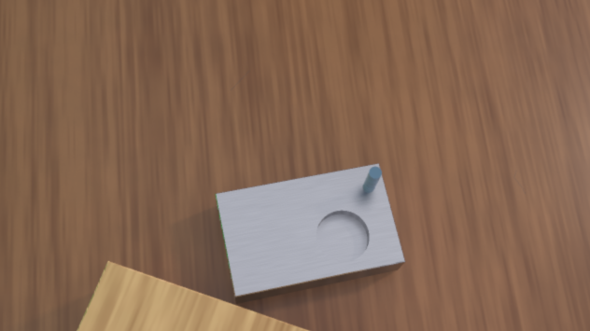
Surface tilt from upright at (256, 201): 90°
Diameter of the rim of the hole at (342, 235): 31 millimeters
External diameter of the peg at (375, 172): 7 millimeters
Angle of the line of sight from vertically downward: 21°
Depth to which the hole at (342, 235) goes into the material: 7 millimeters
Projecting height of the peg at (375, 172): 25 millimeters
